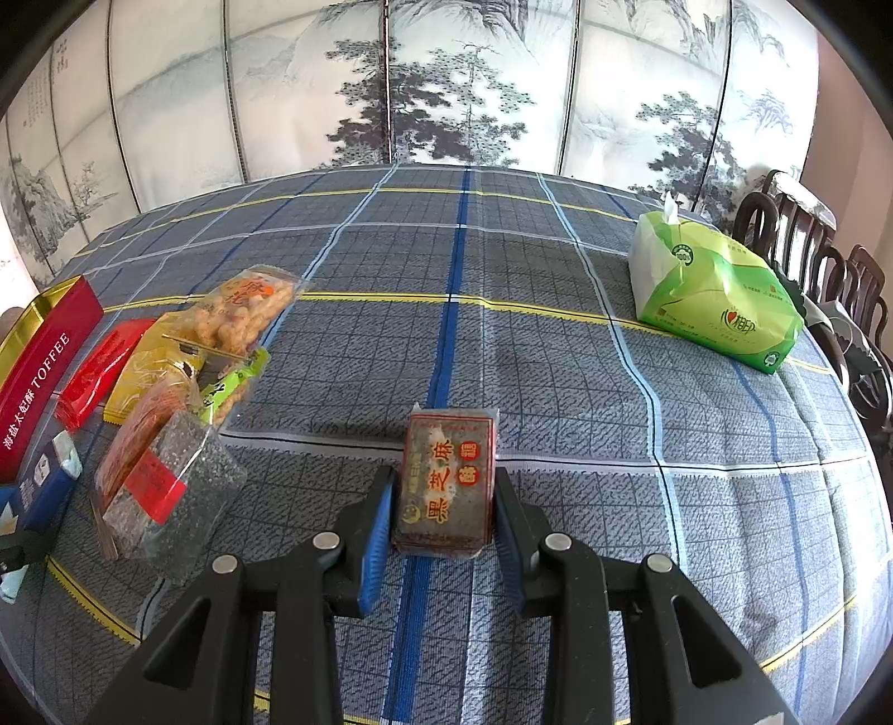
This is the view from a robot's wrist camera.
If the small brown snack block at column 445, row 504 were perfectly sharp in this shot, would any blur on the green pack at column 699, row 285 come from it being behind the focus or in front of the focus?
behind the focus

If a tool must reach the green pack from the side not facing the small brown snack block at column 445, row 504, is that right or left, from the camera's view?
right

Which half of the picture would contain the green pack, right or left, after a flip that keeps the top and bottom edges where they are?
left

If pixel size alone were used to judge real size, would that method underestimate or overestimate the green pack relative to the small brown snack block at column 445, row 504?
underestimate

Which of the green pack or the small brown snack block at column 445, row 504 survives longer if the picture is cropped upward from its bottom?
the green pack

